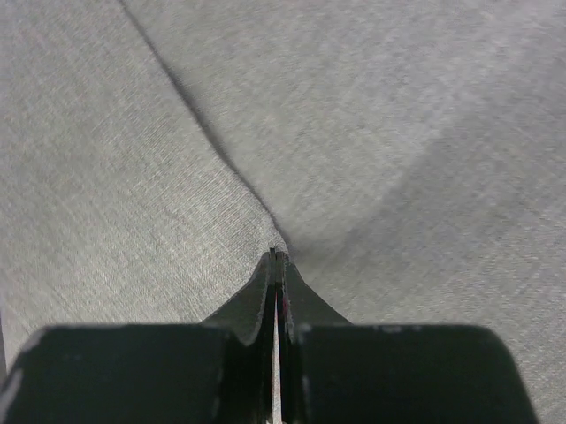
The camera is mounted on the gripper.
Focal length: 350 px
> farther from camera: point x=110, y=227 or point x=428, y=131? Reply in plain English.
Point x=110, y=227 is farther.
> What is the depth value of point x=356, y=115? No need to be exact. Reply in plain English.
I'd estimate 14 cm.
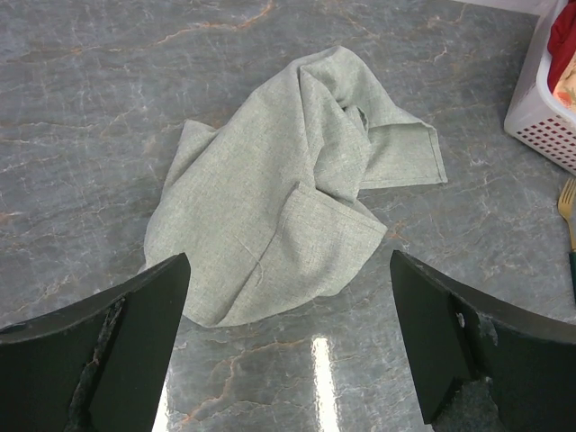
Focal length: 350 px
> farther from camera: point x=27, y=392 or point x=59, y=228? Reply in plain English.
Point x=59, y=228 is farther.
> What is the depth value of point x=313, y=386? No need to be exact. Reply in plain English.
I'd estimate 37 cm.
